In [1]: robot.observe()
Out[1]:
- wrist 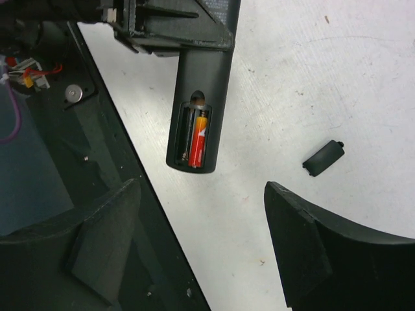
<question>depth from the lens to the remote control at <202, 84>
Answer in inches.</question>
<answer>The camera is 8.5in from the remote control at <202, 84>.</answer>
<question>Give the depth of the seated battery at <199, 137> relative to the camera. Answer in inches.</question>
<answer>Roughly 8.5in.</answer>
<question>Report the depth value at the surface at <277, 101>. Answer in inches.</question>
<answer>Approximately 15.0in.</answer>
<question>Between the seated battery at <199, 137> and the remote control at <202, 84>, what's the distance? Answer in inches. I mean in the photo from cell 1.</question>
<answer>Looks like 1.8in.</answer>
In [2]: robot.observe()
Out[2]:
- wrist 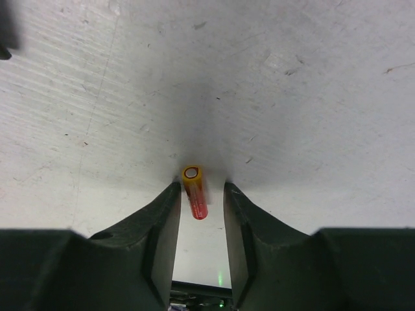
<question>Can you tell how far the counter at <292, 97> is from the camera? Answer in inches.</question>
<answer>It's roughly 3.9in from the lens.</answer>
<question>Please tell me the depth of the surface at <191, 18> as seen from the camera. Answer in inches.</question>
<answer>3.0in or so.</answer>
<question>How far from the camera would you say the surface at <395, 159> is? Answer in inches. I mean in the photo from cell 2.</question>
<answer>Its depth is about 5.1in.</answer>
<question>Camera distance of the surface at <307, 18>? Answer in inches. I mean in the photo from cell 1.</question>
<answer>Roughly 14.6in from the viewpoint.</answer>
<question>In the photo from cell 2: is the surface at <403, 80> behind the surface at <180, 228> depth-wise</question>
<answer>No.</answer>
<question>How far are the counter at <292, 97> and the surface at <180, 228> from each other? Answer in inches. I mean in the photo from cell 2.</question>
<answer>Roughly 5.1in in a straight line.</answer>
